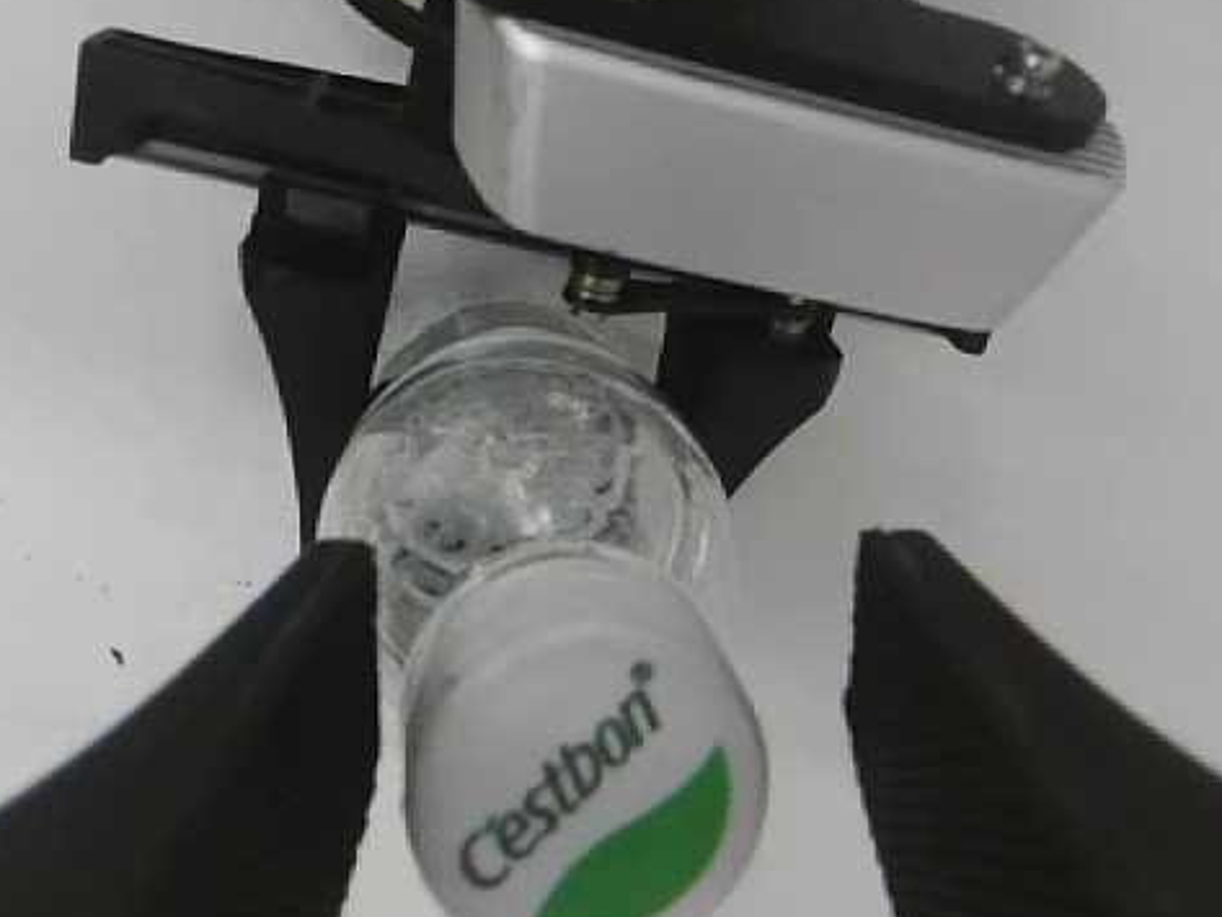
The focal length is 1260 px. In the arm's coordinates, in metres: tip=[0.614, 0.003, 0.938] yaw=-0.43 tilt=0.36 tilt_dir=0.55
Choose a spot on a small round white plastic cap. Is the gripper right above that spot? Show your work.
Small round white plastic cap: pixel (587, 763)
Spot straight below the gripper: (624, 634)
Gap right in the image ≈ -0.006 m
Gap up in the image ≈ -0.007 m
Image right, in the arm's axes = (cos(yaw), sin(yaw)) = (cos(-0.43), sin(-0.43)) = (0.909, -0.417)
Image up, in the arm's axes = (-sin(yaw), cos(yaw)) = (0.417, 0.909)
Move = gap right × image right + gap up × image up = -0.006 × (0.909, -0.417) + (-0.007) × (0.417, 0.909) = (-0.008, -0.004) m
New position = tip + move = (0.614, 0.003) + (-0.008, -0.004) = (0.606, -0.001) m
Distance to move = √((-0.008)² + (-0.004)²) = 0.009 m
Lined up (within 0.02 m)? 0.009 < 0.02, so yes
